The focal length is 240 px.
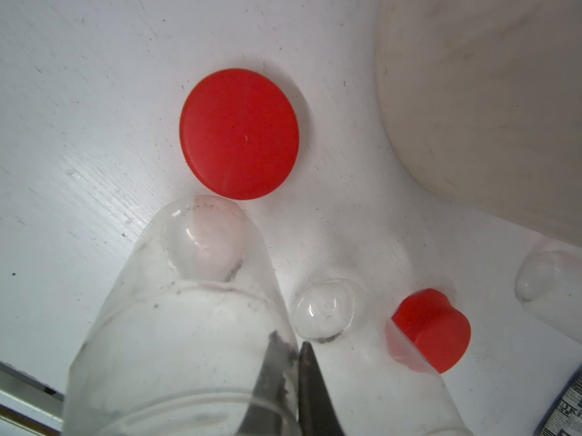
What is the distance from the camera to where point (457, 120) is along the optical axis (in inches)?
4.74

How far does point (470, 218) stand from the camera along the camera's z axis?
0.741ft

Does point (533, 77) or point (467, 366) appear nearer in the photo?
point (533, 77)

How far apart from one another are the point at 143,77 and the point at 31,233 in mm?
109

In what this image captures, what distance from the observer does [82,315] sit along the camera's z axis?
16.5 centimetres

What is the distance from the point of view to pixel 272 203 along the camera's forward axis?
0.577 ft

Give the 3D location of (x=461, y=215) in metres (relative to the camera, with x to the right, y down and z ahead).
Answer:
(0.155, -0.003, 0.222)

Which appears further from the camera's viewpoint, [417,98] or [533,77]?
[417,98]

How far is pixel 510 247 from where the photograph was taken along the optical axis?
0.25m

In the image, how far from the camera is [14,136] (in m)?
0.13

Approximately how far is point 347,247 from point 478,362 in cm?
23.6

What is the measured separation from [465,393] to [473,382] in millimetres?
16

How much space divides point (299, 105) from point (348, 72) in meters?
0.04

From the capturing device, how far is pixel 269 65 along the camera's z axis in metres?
0.15

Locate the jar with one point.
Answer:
(181, 309)

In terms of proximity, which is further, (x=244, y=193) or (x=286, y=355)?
(x=244, y=193)

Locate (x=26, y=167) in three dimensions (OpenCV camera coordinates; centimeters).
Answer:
(-14.8, -2.7, 13.6)

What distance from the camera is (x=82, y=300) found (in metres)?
0.16
